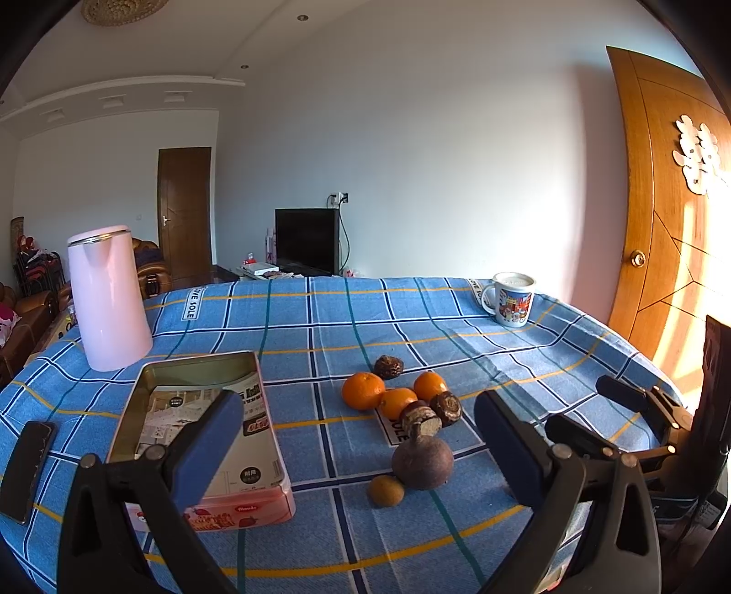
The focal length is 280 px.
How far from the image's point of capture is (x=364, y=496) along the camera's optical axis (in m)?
0.189

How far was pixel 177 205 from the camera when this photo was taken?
11.113ft

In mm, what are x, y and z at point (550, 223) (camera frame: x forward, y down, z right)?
(965, -393, 847)

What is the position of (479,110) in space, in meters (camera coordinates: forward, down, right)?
(1.018, -1.003, 0.602)

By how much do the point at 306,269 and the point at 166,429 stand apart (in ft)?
6.040

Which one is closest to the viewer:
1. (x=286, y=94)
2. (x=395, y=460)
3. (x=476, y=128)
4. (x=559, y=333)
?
(x=395, y=460)

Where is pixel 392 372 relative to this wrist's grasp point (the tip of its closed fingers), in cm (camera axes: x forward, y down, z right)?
(21.8, 4.1, 4.5)

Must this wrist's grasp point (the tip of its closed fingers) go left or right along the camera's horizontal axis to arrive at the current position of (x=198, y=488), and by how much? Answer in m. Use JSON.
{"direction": "left", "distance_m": 0.050}

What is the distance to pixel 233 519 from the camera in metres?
0.141

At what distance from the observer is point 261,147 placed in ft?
8.155

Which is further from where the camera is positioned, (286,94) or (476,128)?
(286,94)

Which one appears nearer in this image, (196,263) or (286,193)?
(286,193)

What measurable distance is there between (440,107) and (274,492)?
165.5 cm

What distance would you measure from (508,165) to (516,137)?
153 millimetres

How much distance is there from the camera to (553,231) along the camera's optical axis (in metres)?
0.968

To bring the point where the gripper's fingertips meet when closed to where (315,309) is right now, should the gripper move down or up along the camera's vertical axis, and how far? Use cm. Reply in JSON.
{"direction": "up", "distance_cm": 4.1}

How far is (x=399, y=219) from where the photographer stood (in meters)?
1.555

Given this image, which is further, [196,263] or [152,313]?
[196,263]

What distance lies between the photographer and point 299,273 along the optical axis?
203.8 centimetres

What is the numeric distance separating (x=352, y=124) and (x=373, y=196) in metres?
0.575

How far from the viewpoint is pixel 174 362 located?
0.919 feet

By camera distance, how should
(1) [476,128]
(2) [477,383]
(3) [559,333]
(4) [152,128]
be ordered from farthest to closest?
1. (4) [152,128]
2. (1) [476,128]
3. (3) [559,333]
4. (2) [477,383]

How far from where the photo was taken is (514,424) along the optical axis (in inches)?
3.09

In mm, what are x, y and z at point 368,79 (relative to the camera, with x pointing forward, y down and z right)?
(1386, -1564, 76)

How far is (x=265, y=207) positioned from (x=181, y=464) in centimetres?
294.7

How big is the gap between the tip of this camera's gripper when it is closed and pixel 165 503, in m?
0.099

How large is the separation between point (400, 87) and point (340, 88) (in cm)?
57.4
